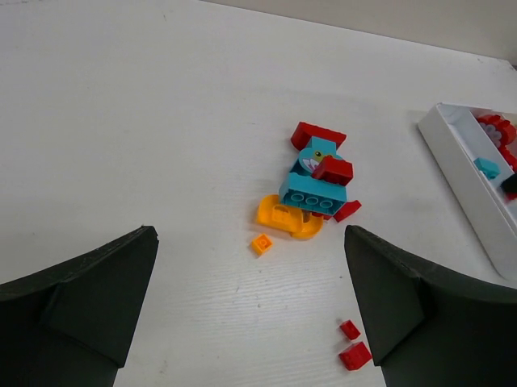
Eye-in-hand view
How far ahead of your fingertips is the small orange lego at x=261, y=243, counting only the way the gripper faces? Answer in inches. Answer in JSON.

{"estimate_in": 3.1}

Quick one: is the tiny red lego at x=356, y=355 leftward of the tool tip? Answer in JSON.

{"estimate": false}

